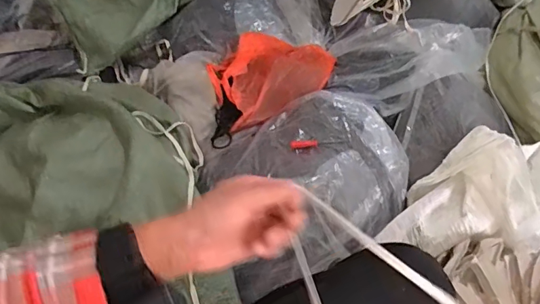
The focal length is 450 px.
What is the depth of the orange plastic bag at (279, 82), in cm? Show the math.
Edges: (218, 107), (323, 48)
Physical size ≈ 25.3 cm
Size in the image = sqrt((323 - 218)^2 + (107 - 48)^2) = 120 px
Depth = focal length * physical size / size in the image = 450 * 25.3 / 120 = 94.9 cm
